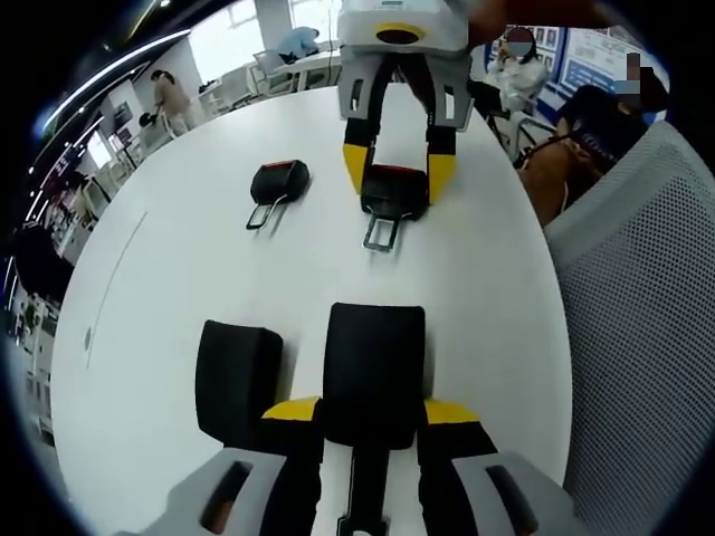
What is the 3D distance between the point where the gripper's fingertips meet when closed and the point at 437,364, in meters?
0.047

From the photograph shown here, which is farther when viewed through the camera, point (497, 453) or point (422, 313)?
point (422, 313)

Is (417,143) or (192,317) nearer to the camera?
(192,317)

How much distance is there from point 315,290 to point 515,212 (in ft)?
0.651

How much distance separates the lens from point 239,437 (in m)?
0.103

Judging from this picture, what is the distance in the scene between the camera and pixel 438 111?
0.138m

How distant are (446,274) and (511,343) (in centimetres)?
7.0

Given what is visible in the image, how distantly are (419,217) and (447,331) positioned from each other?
0.327 ft

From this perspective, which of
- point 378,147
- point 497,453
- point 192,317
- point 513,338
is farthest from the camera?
point 378,147

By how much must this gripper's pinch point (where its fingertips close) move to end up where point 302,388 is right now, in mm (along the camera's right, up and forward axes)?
(-47, -8, 22)

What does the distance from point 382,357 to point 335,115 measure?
1.226ft

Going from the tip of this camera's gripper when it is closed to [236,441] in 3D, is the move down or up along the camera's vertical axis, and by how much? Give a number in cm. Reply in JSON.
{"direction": "down", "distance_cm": 3.5}

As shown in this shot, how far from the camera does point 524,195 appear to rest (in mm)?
204

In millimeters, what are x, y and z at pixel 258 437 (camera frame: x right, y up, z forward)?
(-40, -55, 66)

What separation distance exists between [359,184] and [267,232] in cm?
9.3

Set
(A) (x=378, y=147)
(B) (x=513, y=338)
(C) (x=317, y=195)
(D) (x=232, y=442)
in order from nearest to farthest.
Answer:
(D) (x=232, y=442)
(B) (x=513, y=338)
(C) (x=317, y=195)
(A) (x=378, y=147)

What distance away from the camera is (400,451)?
116 mm

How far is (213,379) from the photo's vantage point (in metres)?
0.115

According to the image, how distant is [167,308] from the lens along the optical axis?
0.171 metres

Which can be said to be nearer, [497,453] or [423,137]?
[497,453]

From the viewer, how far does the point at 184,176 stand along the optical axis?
28.5cm

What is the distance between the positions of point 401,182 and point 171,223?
0.297m

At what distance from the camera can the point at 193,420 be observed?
12.5cm

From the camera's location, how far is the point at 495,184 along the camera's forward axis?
0.693 feet

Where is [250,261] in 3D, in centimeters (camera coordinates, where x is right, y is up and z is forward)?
(-10.2, 2.0, 18.5)

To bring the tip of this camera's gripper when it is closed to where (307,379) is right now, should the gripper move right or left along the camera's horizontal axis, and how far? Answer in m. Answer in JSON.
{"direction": "left", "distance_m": 0.043}

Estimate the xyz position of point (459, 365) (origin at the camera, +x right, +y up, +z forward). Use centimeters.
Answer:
(5.8, -5.2, 13.8)
